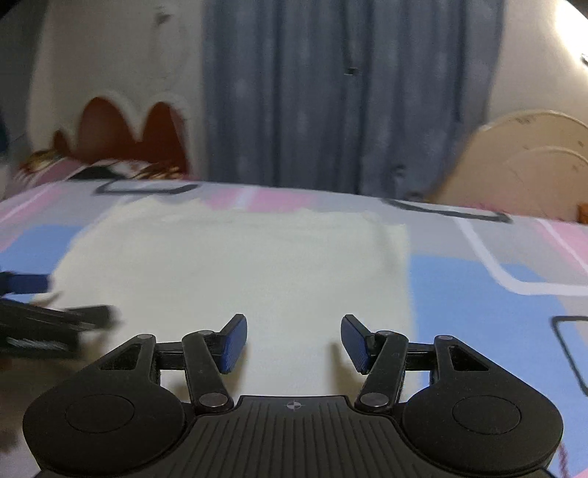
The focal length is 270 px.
Input: Check whether the spot at (259, 108) lies at a greater depth than the bedsheet @ (495, 294).
Output: yep
Input: I need the depth offset of the spot at (194, 44) relative to the spot at (448, 249), please.
Output: 29.4 in
Input: the depth at the spot at (114, 56)?
Output: 40.7 in
Input: how far the bedsheet @ (495, 294) from the spot at (276, 213)
Output: 10.5 in
Input: Can you tell if the spot at (276, 213) is more than 6.7 in away from the camera?
Output: yep
